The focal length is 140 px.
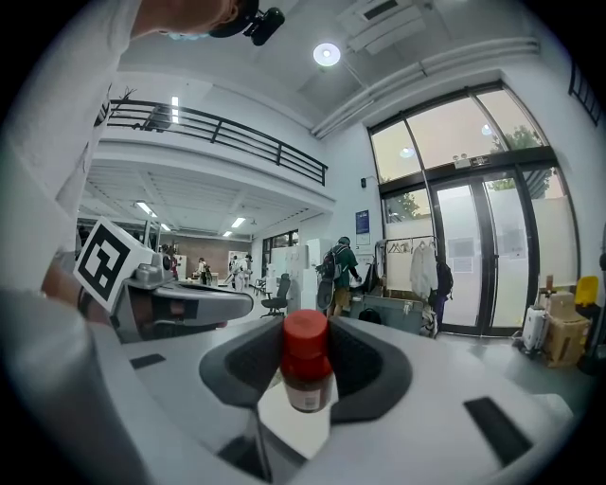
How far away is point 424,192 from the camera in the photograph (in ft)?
6.739

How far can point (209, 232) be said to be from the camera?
5.200 meters

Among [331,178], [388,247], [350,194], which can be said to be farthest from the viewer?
[331,178]

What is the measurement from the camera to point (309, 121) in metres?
3.233

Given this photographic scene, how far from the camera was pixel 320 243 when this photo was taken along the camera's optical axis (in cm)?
305.8

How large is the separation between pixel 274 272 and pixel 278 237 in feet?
4.580

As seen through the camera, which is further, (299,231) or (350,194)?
(299,231)

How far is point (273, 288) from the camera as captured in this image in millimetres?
4823

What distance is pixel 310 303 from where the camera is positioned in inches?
116.41

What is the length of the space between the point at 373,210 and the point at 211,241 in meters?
5.637

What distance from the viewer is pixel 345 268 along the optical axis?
88.60 inches

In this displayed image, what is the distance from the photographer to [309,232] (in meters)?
3.931

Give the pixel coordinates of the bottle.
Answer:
(306,373)

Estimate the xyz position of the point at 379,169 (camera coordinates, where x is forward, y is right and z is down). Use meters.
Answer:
(2.752, 1.624, -1.698)

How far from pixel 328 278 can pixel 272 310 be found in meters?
2.048

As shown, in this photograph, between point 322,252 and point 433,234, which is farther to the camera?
point 322,252

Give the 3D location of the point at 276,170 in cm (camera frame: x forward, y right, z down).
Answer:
(236.3, -51.8, -133.5)

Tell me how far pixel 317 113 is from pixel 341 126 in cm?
87.3
